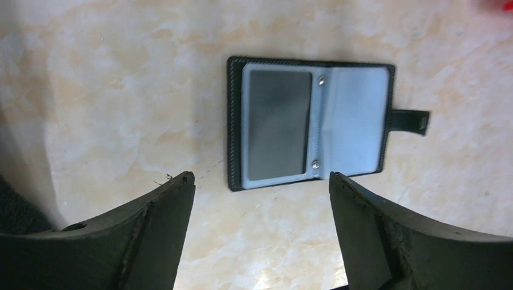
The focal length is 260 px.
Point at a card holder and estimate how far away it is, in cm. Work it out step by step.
Pixel: (312, 116)
Endpoints: (227, 123), (428, 123)
Apparent size = 428 − 227 = 201 px
Real size ≈ 16.8 cm
Distance = focal length × real size ÷ apparent size = 260 × 16.8 ÷ 201 = 21.7 cm
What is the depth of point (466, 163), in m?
0.311
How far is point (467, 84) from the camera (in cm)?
27.9
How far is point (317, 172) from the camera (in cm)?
23.1
